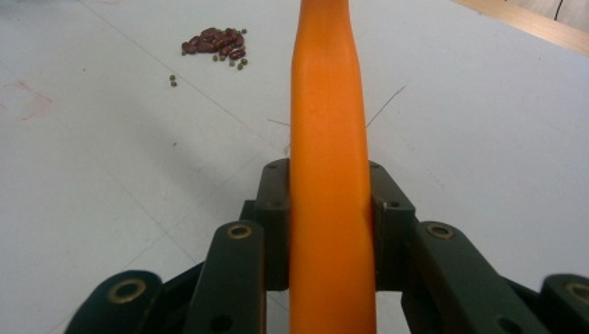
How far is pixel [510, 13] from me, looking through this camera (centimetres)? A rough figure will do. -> 36 centimetres, roughly.
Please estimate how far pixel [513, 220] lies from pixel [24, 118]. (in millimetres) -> I'd say 357 millimetres.
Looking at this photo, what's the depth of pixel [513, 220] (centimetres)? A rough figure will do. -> About 20 centimetres from the camera.
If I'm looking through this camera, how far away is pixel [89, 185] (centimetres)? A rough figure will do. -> About 20 centimetres from the camera.
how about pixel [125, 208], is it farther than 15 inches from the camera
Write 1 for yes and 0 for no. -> 0
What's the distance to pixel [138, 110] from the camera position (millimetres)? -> Approximately 234 millimetres.
